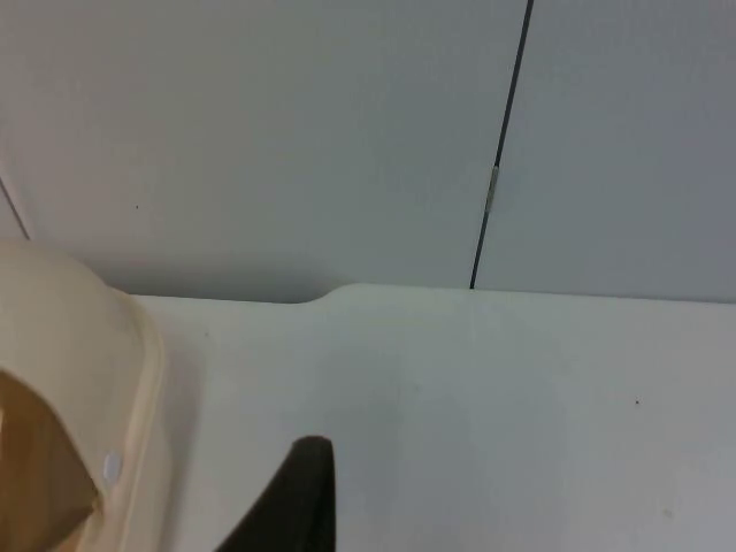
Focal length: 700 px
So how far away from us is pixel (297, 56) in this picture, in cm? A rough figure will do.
47cm.

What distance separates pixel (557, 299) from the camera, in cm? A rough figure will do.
65cm.

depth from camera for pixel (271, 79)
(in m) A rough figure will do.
0.48m.

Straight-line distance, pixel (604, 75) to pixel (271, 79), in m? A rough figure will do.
0.22m.

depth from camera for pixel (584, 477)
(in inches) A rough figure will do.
21in.

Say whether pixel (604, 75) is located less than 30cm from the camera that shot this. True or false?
False.

